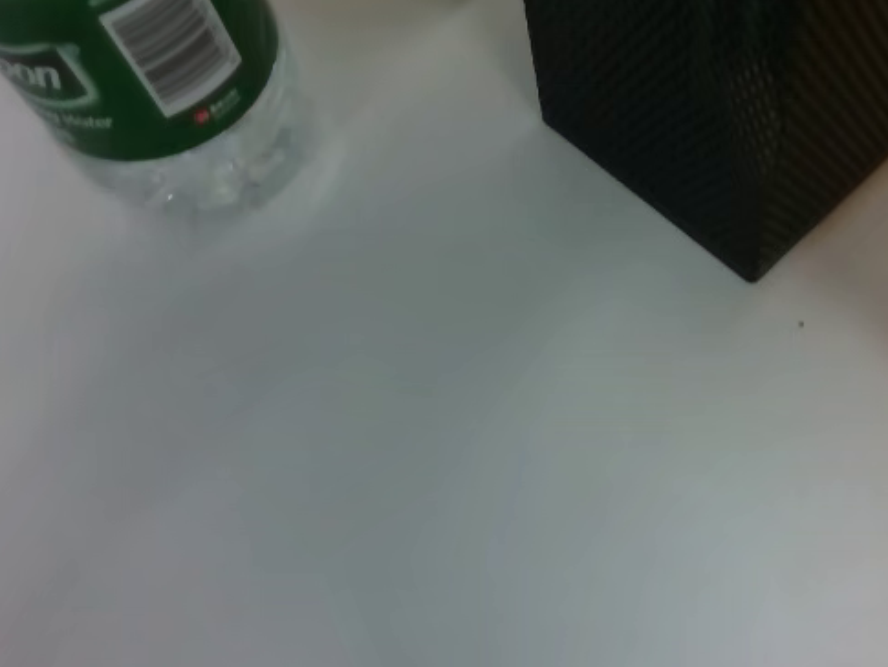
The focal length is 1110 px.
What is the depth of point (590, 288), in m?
0.26
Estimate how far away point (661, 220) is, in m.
0.27
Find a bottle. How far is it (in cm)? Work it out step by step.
Pixel: (162, 81)
Edges: (24, 98), (299, 98)
Apparent span = 299 - 24 = 275 px
Physical span: about 6.1 cm
Distance from the camera = focal length * physical span / apparent span = 1110 * 6.1 / 275 = 24.6 cm
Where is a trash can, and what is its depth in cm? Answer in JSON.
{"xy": [740, 101], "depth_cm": 20.4}
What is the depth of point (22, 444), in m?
0.26
